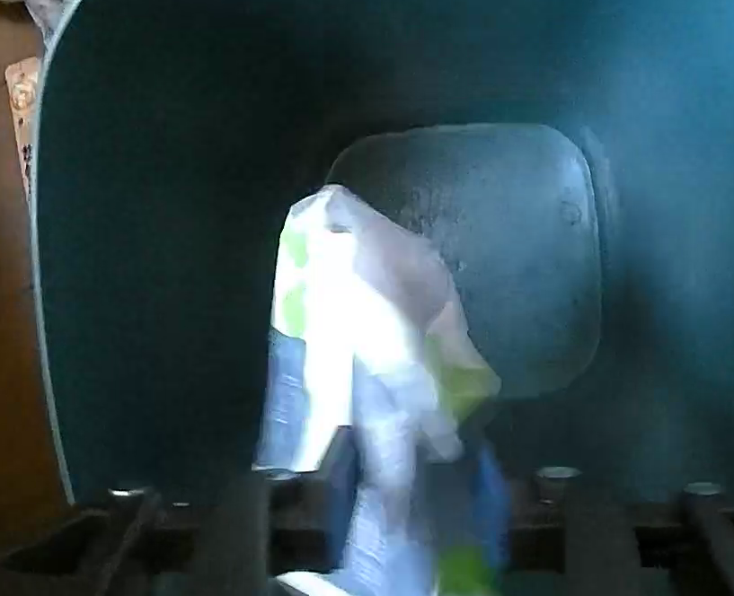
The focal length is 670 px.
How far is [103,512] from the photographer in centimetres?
8.9

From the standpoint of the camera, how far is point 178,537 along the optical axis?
0.087 metres

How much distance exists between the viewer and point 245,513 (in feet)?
0.282

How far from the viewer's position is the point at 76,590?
0.218 ft

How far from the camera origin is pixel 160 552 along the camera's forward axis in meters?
0.084

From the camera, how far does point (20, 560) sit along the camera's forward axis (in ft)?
0.245

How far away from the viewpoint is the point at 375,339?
131 millimetres

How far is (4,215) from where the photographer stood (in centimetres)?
37.4

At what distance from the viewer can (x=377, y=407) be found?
0.419ft
